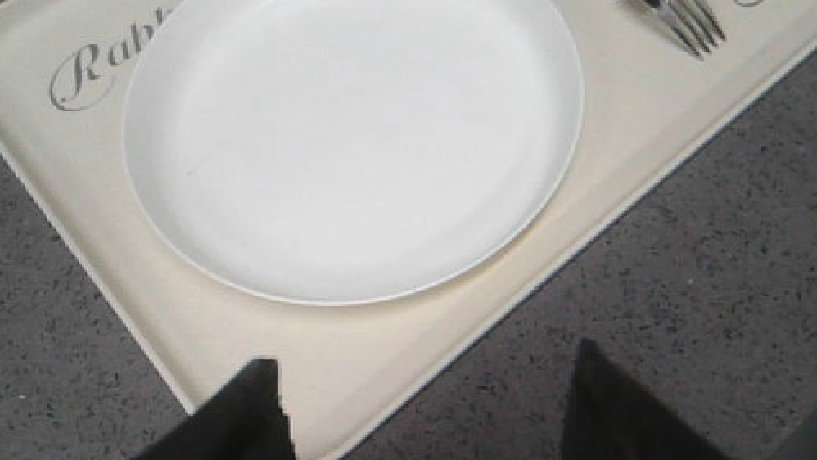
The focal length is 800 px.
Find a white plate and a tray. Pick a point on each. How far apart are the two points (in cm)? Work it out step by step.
White plate: at (356, 108), depth ≈ 33.9 cm
Tray: at (43, 64), depth ≈ 36.9 cm
Gap in the image plane ≈ 14.7 cm
Depth gap = 36.9 - 33.9 = 3.0 cm
Distance = √(gap in the image plane² + depth gap²) = √(14.7² + 3.0²) = 15.0 cm
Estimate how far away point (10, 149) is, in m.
0.343
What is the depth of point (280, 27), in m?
0.363
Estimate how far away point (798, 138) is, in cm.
31.8
